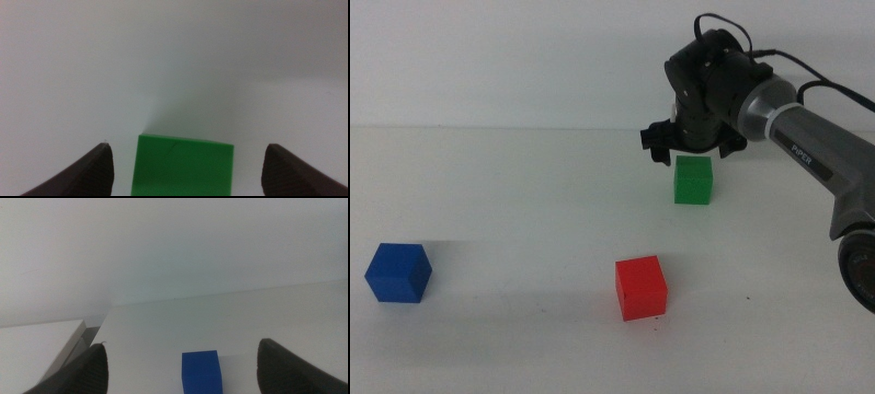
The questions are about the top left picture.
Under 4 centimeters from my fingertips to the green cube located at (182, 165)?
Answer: yes
